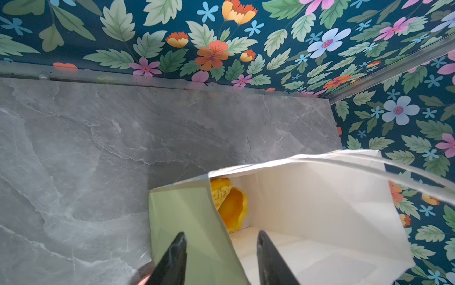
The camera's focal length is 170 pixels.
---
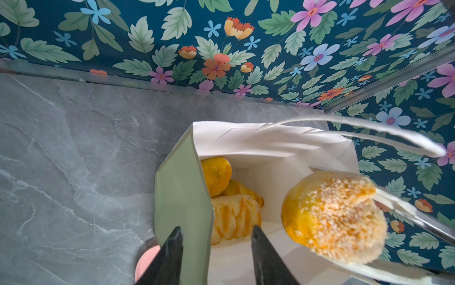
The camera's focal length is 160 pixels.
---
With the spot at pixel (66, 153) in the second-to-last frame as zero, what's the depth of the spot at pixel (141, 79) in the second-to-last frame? It's 0.100 m deeper.
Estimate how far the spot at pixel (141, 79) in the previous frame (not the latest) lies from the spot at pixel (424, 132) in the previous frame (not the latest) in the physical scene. It comes to 0.819 m.
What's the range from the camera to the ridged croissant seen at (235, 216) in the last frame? Estimated at 0.253 m.
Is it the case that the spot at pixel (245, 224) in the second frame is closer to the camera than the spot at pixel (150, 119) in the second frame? Yes.
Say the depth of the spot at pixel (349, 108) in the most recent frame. It's roughly 0.678 m from the lens.
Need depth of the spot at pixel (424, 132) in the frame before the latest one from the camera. Looks like 0.552 m.
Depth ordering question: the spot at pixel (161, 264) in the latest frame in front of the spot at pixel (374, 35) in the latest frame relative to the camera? Yes.
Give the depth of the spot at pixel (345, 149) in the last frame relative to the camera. I'd estimate 0.207 m.
